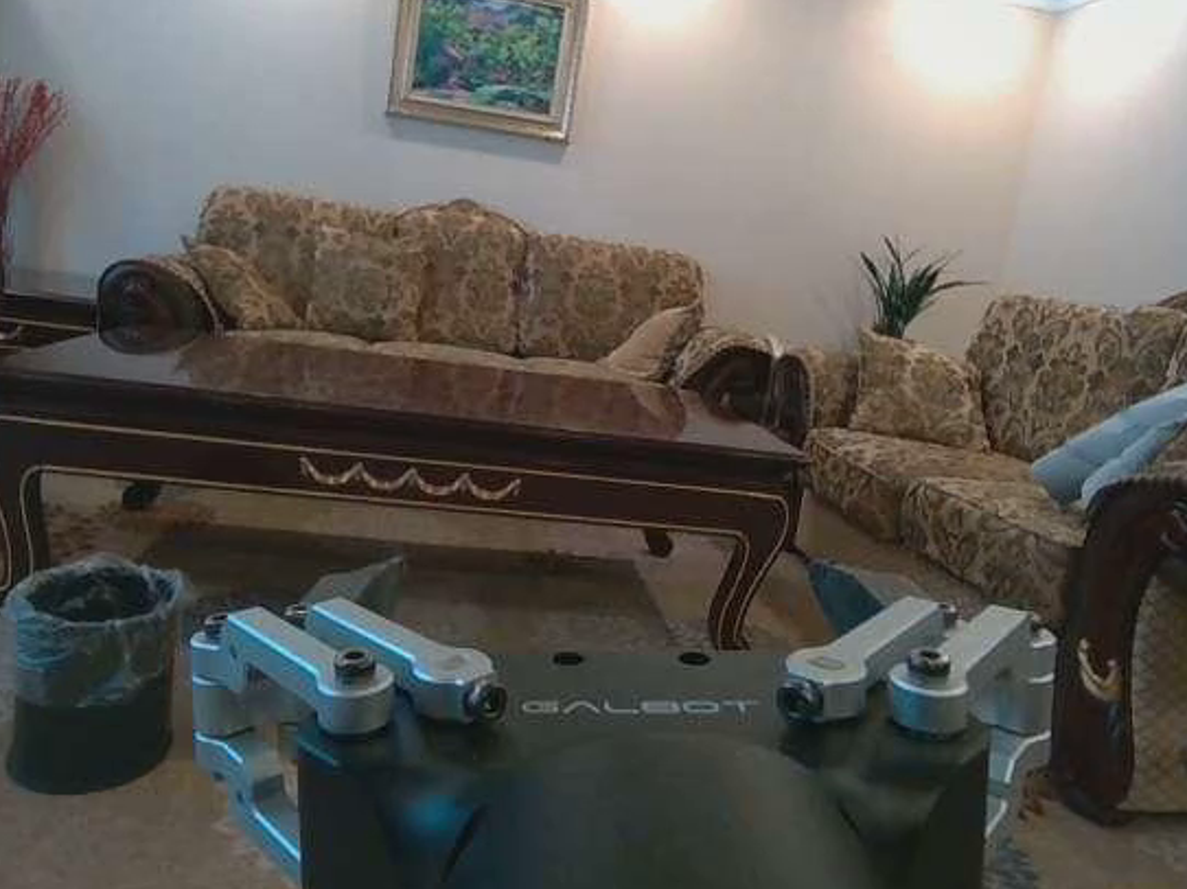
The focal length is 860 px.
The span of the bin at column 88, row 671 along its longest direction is 0.35 m.
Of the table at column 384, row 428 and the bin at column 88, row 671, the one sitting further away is the table.
